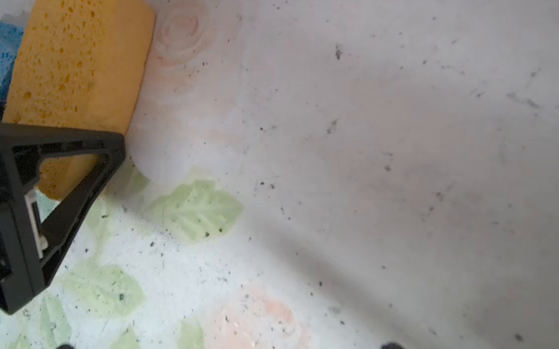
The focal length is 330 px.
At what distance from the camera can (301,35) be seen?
0.514 ft

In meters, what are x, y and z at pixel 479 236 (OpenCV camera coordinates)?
(0.069, 0.021, 0.131)

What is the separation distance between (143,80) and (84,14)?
0.042m

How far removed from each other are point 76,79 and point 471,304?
18.9cm

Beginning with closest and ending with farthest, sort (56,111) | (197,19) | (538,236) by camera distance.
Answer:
(538,236) < (56,111) < (197,19)

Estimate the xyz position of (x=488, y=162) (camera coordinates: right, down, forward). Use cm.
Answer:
(7.3, -0.4, 13.3)

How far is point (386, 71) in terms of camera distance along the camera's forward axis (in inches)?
5.72

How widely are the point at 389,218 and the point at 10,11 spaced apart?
291 mm

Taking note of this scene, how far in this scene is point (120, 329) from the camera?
0.168 meters

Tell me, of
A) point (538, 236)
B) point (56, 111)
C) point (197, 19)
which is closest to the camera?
point (538, 236)

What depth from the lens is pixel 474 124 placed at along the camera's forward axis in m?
0.135

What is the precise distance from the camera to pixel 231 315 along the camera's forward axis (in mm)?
153

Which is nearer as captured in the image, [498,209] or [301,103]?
[498,209]

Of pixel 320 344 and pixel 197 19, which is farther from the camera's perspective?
pixel 197 19

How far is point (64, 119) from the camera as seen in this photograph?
15.1 centimetres

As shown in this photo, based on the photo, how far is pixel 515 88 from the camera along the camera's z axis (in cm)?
13.3

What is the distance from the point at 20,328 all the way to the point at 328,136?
8.61 inches

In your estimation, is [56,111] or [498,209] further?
[56,111]

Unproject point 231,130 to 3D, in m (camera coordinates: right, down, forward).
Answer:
(-0.025, -0.020, 0.162)

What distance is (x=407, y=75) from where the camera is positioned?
143 mm

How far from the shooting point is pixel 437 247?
0.440 ft

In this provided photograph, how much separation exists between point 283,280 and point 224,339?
3.9 centimetres
